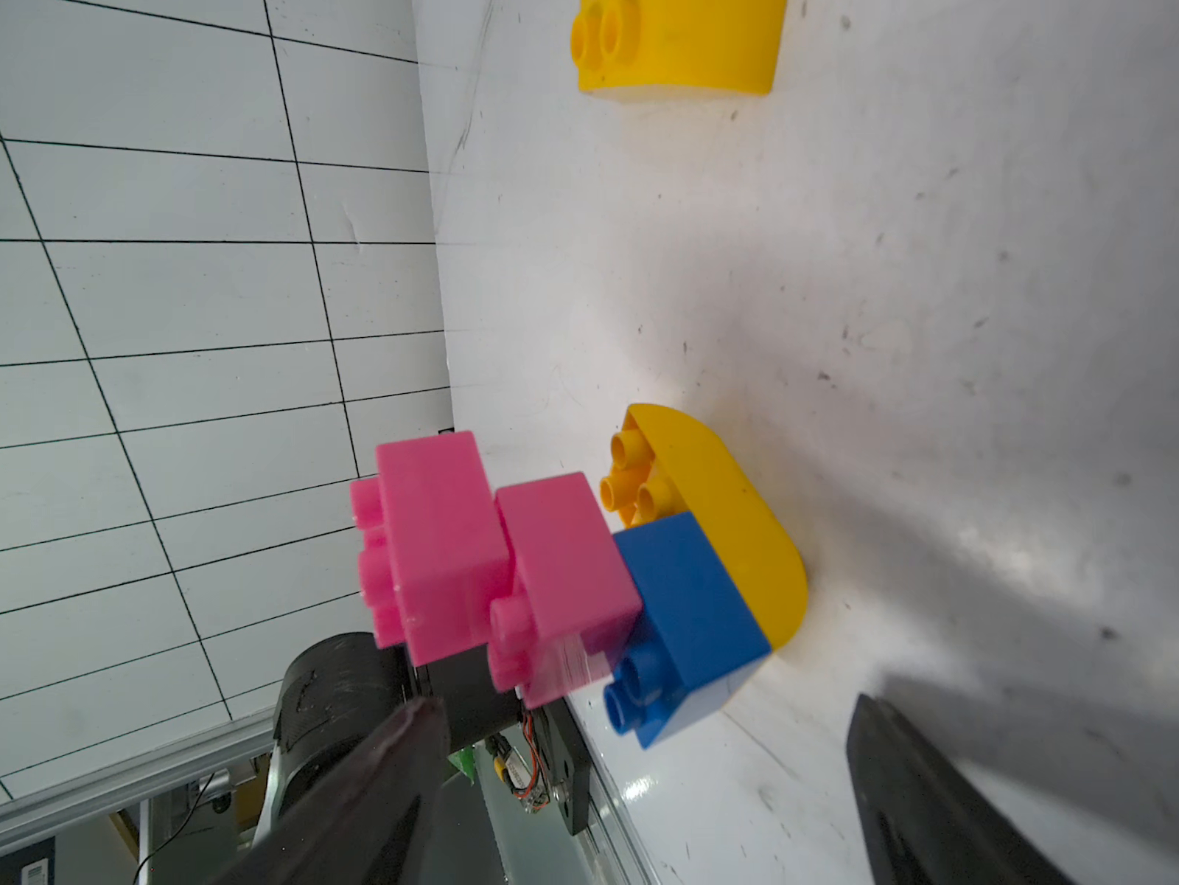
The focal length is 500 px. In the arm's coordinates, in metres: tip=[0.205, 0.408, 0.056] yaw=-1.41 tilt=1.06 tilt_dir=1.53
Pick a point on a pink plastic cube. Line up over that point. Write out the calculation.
Pink plastic cube: at (561, 622)
Going straight down, the gripper lands at: (800, 654)
Offset right in the picture ≈ -0.007 m
Offset up in the picture ≈ 0.022 m
Picture right, in the arm's axes = (cos(yaw), sin(yaw)) = (cos(-1.41), sin(-1.41)) = (0.160, -0.987)
Picture up, in the arm's axes = (-sin(yaw), cos(yaw)) = (0.987, 0.160)
Move = offset right * picture right + offset up * picture up = -0.007 * (0.160, -0.987) + 0.022 * (0.987, 0.160) = (0.021, 0.010) m
Goal = tip + move = (0.205, 0.408) + (0.021, 0.010) = (0.226, 0.418) m
Distance to move = sqrt(0.021^2 + 0.010^2) = 0.023 m
Lined up before the move (within 0.02 m)? 0.023 >= 0.02, so no
